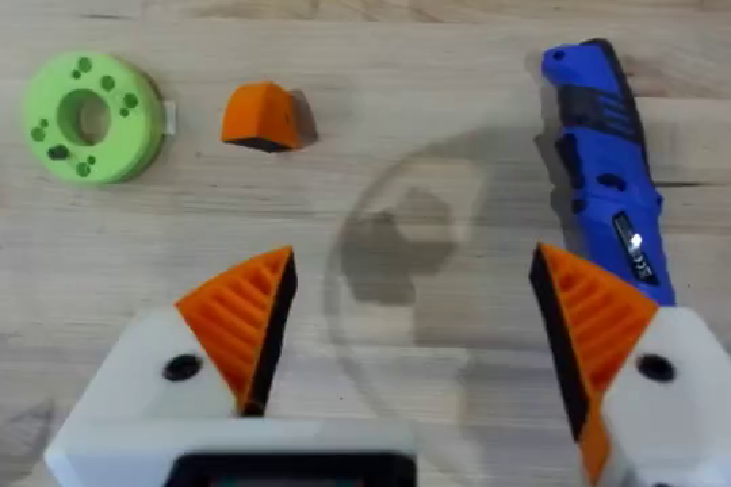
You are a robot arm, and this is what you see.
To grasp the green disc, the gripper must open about 9.1 cm.
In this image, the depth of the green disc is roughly 32.8 cm.
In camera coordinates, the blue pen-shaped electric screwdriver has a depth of 30.2 cm.
